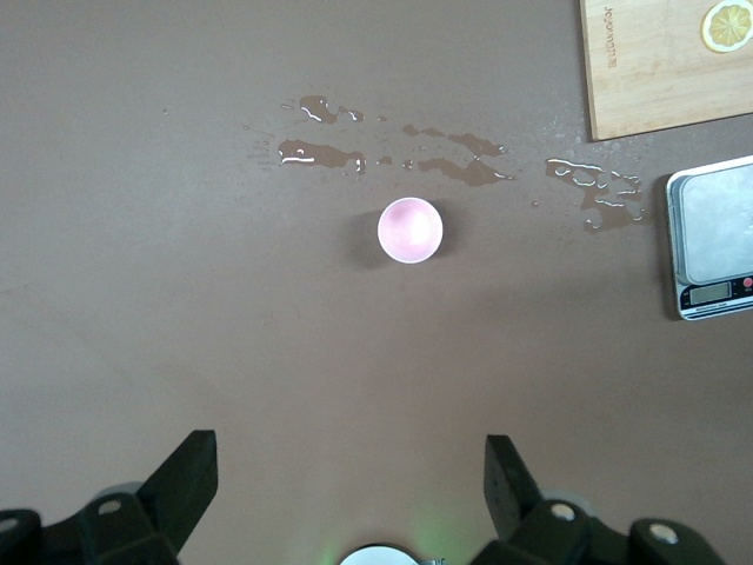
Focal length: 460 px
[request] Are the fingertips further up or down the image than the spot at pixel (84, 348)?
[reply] down
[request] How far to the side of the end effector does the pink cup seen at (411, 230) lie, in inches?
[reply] 1.9 to the right
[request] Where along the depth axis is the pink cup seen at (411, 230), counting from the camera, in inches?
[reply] 22.6
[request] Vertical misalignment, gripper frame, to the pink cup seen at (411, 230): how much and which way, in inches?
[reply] 3.8 up
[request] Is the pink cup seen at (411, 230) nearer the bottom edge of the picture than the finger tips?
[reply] no
